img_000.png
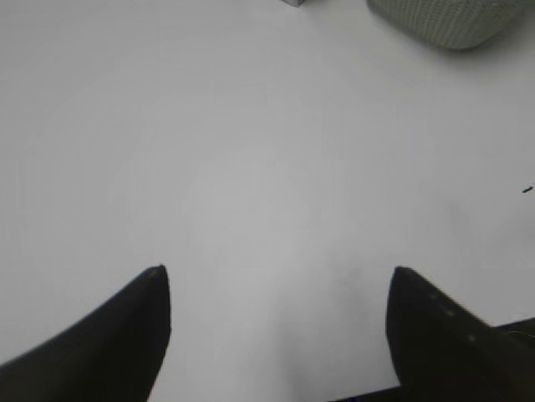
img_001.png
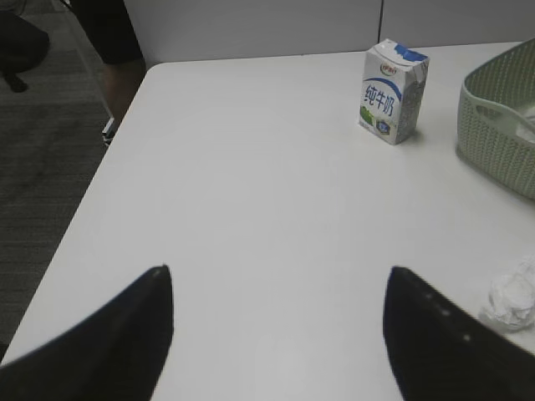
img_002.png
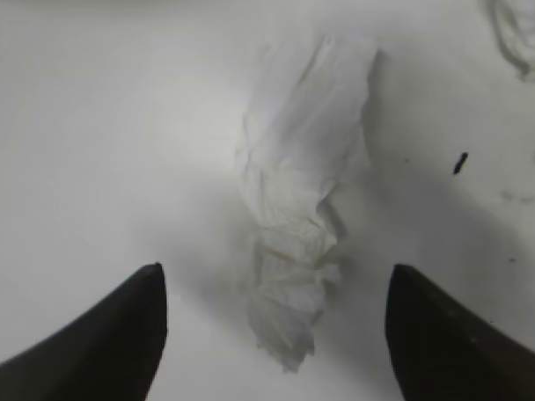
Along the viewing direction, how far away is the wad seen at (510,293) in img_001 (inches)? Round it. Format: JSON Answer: {"value_in": 14}
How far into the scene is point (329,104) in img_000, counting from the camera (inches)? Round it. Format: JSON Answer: {"value_in": 15}
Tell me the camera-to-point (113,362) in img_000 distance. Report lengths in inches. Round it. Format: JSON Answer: {"value_in": 3}
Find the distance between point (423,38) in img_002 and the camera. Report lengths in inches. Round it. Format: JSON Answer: {"value_in": 7}
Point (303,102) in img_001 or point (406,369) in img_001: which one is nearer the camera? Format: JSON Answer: {"value": "point (406,369) in img_001"}
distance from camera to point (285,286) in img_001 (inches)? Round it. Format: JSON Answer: {"value_in": 15}
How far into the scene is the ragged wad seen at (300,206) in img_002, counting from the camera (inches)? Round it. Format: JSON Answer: {"value_in": 7}
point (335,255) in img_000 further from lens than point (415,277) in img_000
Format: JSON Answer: {"value": true}
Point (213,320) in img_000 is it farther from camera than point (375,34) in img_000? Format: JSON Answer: {"value": false}
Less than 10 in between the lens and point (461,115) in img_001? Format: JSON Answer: {"value": false}
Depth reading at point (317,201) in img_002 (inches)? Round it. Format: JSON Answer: {"value_in": 7}
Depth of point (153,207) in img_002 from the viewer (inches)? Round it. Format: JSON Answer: {"value_in": 7}
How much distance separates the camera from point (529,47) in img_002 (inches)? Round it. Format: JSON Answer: {"value_in": 6}
